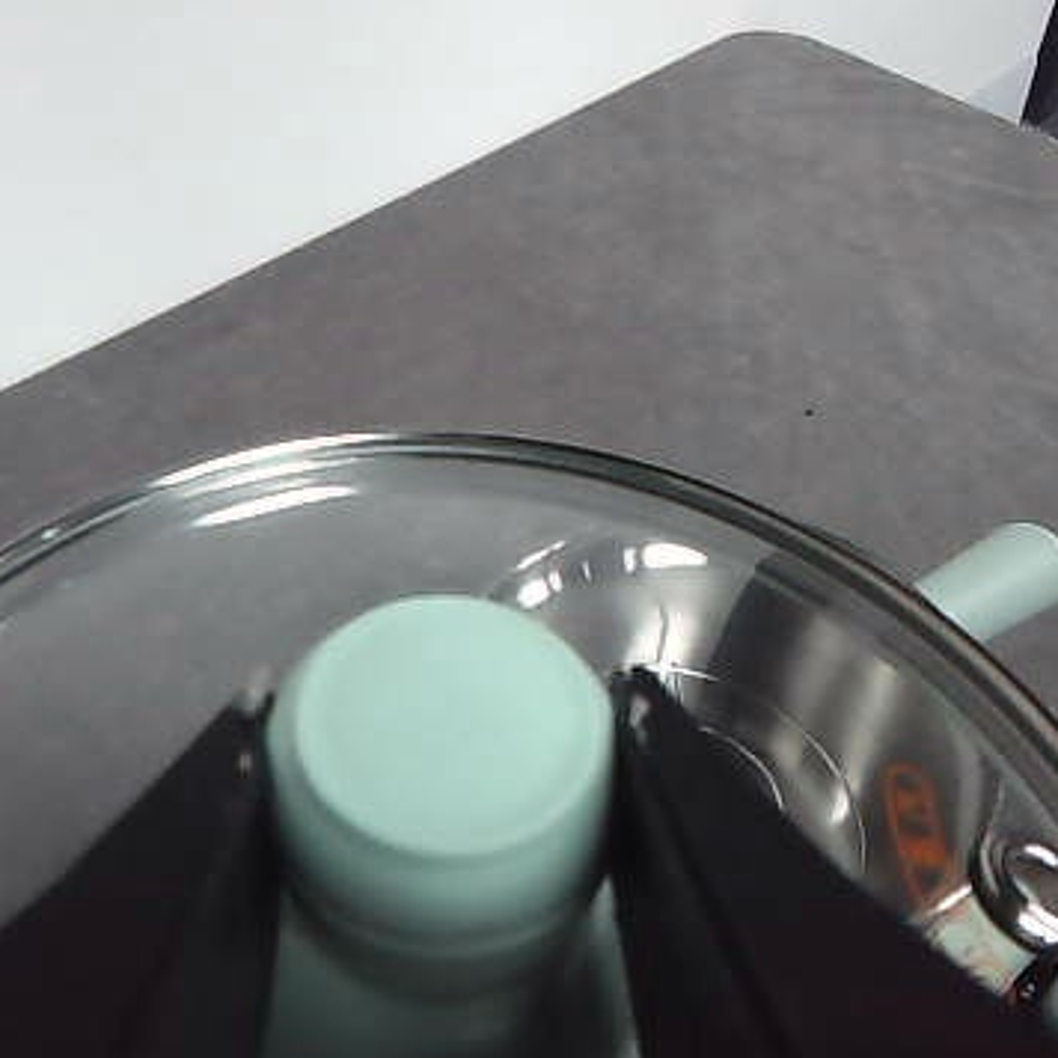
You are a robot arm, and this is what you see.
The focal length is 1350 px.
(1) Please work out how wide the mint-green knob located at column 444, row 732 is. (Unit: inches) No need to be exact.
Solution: About 1 in, judging by the image.
